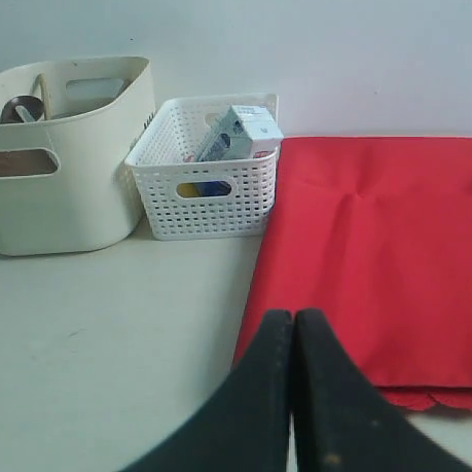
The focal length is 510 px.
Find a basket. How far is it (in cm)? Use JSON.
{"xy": [172, 138], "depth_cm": 63.9}
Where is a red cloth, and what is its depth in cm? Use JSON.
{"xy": [448, 270], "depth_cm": 43.9}
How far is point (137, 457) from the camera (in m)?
0.31
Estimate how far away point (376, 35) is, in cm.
62.7
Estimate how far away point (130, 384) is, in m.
0.36
